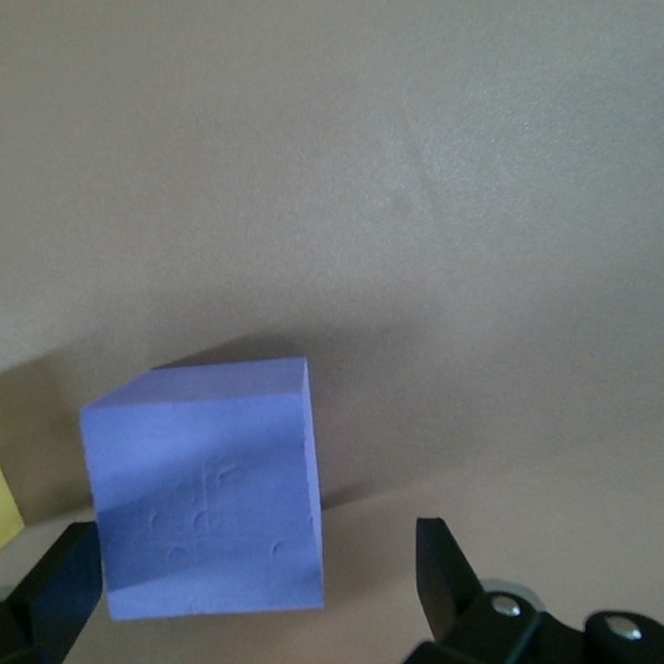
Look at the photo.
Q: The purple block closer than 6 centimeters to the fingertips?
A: Yes.
